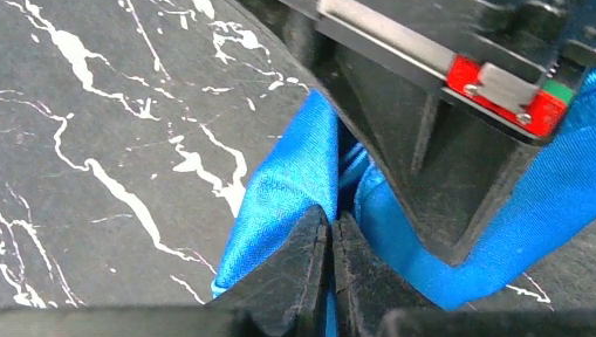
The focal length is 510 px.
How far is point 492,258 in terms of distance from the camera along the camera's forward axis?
0.153 m

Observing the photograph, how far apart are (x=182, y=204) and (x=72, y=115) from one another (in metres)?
0.065

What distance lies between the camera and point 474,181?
0.414 ft

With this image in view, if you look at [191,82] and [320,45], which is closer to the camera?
[320,45]

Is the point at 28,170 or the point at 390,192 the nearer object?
the point at 390,192

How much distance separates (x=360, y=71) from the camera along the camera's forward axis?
12.8cm

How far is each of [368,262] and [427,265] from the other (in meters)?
0.061

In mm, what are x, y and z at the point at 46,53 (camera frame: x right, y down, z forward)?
(-109, -50, 227)

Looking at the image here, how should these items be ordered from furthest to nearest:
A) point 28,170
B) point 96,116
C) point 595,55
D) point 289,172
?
point 28,170 → point 96,116 → point 289,172 → point 595,55

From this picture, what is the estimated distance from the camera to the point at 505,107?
0.084 metres

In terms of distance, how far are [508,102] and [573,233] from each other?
3.47 inches

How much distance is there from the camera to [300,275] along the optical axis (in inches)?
3.71

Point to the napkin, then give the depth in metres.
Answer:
(288,181), 0.146 metres

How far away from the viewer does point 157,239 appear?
22.7 cm

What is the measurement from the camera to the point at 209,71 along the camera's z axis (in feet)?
0.646

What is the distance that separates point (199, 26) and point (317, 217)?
0.325ft

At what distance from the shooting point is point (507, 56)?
0.249ft

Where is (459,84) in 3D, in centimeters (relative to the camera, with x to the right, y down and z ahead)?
(2.9, -1.5, 8.7)
